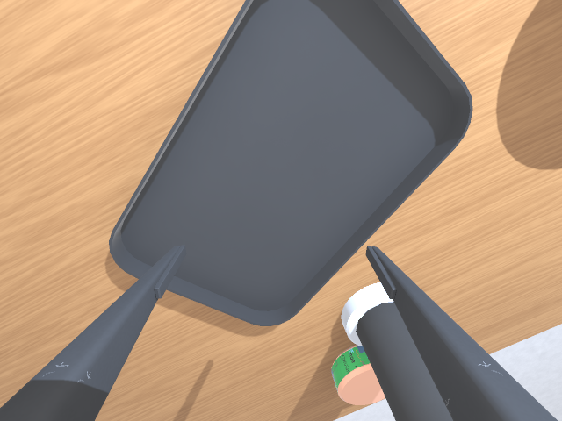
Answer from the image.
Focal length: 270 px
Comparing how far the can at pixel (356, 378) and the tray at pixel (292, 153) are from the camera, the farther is the can.
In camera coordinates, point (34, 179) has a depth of 20.7 centimeters.
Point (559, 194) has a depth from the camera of 29.0 centimeters.
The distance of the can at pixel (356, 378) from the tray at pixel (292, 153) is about 28.6 centimeters.
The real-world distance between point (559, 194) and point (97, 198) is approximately 45.7 centimeters.
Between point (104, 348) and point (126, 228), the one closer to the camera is point (104, 348).
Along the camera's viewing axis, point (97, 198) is 22.1 centimeters out.
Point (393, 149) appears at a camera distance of 23.6 centimeters.
